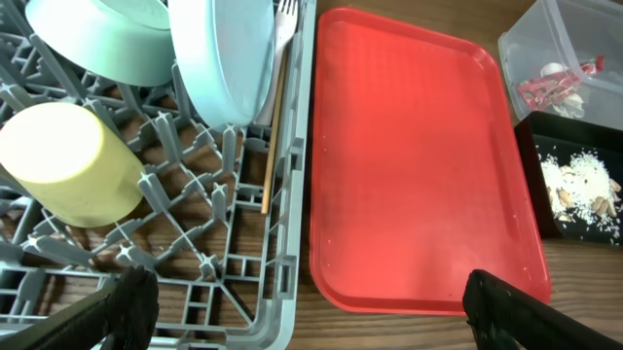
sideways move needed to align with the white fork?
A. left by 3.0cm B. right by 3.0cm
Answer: A
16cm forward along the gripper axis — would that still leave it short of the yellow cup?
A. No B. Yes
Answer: A
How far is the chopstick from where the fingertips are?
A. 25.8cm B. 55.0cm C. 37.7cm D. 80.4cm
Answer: A
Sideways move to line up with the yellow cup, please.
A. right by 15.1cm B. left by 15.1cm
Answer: B
